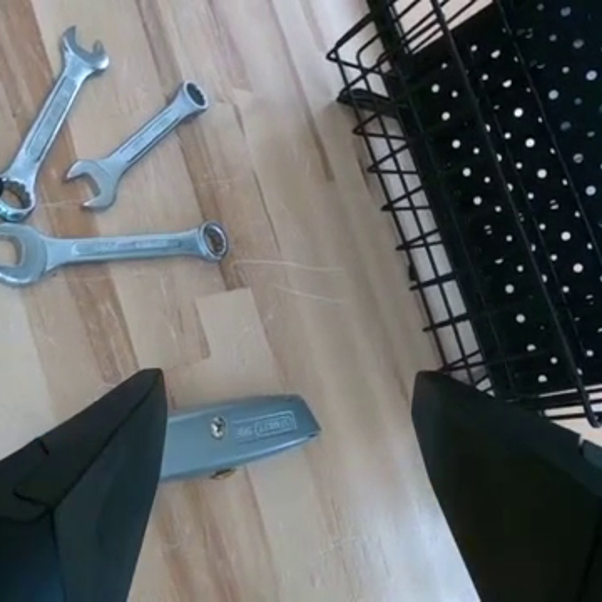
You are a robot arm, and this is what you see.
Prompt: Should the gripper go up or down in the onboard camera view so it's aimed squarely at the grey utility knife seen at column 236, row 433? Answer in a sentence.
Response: In the wrist camera image, pointing straight at the grey utility knife seen at column 236, row 433 requires the gripper to move down.

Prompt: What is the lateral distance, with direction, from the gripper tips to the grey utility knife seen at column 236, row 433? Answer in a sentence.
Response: In the left-right direction, the grey utility knife seen at column 236, row 433 is displaced from the claw by 14 mm left.

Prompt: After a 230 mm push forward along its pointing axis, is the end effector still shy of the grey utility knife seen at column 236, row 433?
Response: No

